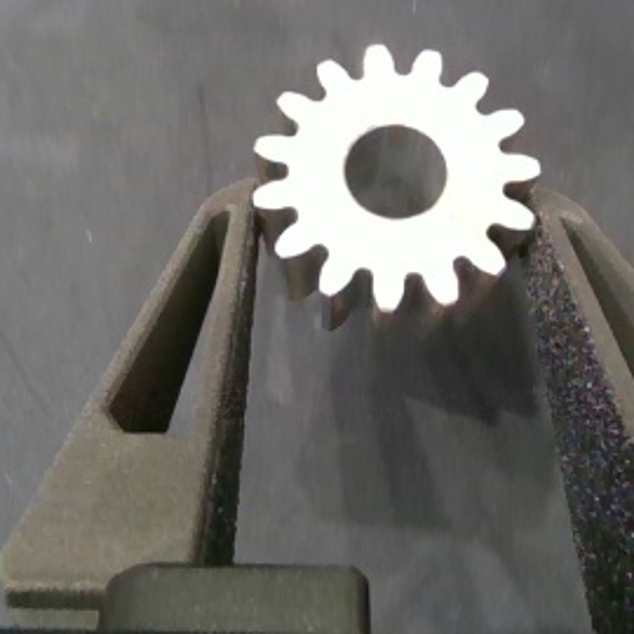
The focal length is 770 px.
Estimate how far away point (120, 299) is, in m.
0.168
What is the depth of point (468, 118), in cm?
11.2
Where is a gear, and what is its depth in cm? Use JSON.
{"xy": [421, 228], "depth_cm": 10.7}
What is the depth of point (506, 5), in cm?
16.9
